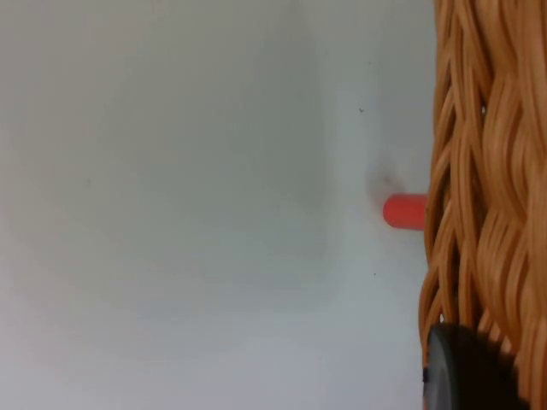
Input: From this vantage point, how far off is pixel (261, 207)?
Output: 15.7 in
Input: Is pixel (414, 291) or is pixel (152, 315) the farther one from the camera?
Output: pixel (414, 291)
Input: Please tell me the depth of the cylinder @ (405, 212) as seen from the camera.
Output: 15.7 in
